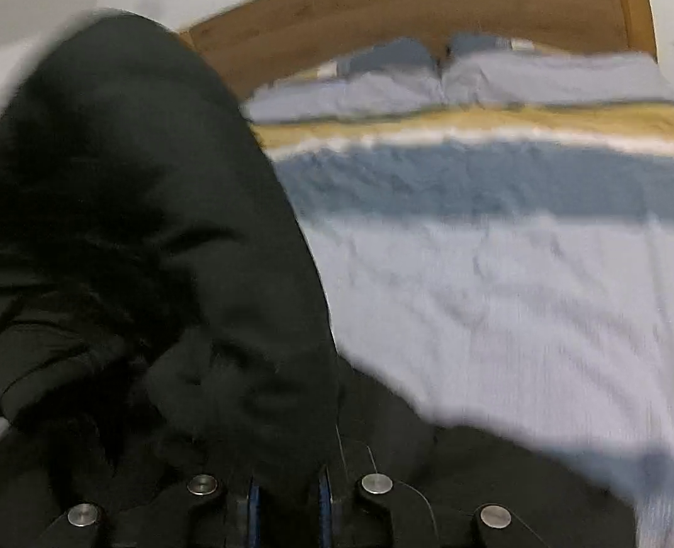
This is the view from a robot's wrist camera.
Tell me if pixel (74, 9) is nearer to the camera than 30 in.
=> No
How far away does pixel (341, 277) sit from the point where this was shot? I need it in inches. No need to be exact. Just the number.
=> 18
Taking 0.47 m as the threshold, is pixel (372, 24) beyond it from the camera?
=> Yes
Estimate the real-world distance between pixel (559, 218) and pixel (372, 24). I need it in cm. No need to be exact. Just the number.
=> 106
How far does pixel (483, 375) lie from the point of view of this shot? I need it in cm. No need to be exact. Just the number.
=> 30
